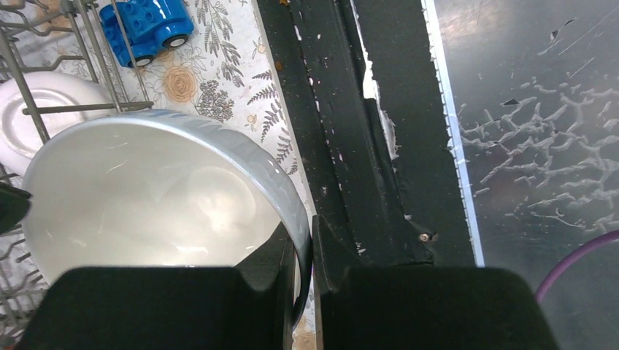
Checking: how far is the spot at pixel column 191, row 154 from my camera right now?
1) 6.0 in 2) 12.9 in
1
Checking: how far is the spot at pixel column 515, row 98 from my camera right now?
1) 11.3 in 2) 24.3 in
1
Checking: how far is the spot at pixel column 170, row 59 from my camera right now?
1) 21.5 in 2) 8.6 in 3) 13.6 in
3
Checking: how far is the spot at pixel column 55, row 81 from my camera right now?
1) 10.5 in 2) 5.6 in
1
Checking: how far is the spot at pixel column 192, row 202 from my camera right now?
1) 1.6 in 2) 6.8 in 3) 3.2 in
2
Checking: how far is the spot at pixel column 595, row 244 from my camera right now?
1) 48.8 in 2) 12.1 in 3) 98.1 in 4) 24.3 in
2
At what distance from the camera does the spot at pixel column 562, row 150 appear?
1) 11.4 in 2) 5.4 in
1
